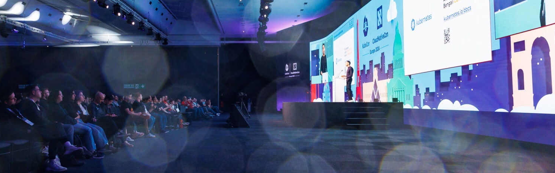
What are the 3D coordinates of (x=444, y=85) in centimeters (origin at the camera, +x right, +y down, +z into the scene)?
(304, -2, 697)

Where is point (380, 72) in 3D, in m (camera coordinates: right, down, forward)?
(2.61, -0.37, 9.63)

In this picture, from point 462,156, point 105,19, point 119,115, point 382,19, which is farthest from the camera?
point 105,19

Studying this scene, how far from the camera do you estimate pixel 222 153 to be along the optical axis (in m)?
4.85

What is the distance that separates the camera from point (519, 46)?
5222 millimetres

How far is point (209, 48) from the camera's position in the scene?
18481 mm

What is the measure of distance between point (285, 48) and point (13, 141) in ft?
51.7

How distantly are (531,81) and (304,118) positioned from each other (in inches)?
213

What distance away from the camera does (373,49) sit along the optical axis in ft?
32.7

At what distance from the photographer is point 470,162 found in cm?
419

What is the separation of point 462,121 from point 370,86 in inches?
155

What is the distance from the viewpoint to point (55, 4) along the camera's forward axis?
11946 mm

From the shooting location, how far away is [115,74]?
17.7 meters

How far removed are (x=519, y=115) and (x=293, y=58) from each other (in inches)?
538

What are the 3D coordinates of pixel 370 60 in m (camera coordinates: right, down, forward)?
(2.50, -0.71, 10.18)

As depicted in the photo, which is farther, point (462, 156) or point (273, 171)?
point (462, 156)

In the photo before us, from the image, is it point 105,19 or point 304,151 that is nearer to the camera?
point 304,151

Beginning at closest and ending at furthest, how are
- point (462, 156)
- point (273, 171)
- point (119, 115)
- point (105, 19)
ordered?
point (273, 171) → point (462, 156) → point (119, 115) → point (105, 19)

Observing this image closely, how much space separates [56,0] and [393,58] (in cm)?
1059

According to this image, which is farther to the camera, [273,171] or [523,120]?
[523,120]

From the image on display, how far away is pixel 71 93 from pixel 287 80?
47.0 ft

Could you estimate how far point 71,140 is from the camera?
4003mm

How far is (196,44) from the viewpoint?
1798cm
